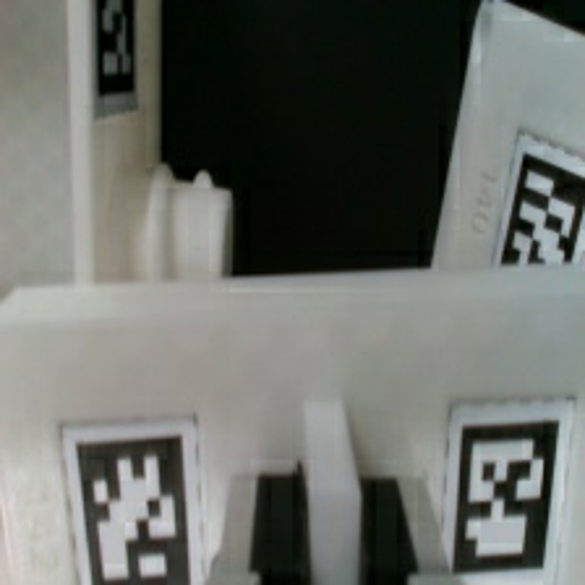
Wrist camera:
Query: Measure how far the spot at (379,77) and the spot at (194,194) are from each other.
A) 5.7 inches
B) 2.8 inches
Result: B) 2.8 inches
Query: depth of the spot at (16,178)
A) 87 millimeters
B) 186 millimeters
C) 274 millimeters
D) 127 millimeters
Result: D) 127 millimeters
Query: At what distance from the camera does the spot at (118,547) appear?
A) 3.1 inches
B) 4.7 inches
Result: A) 3.1 inches
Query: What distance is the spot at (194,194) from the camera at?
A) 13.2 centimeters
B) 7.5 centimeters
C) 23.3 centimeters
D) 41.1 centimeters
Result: B) 7.5 centimeters
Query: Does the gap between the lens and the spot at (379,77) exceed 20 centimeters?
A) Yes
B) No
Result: B) No
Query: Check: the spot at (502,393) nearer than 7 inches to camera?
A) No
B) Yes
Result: B) Yes
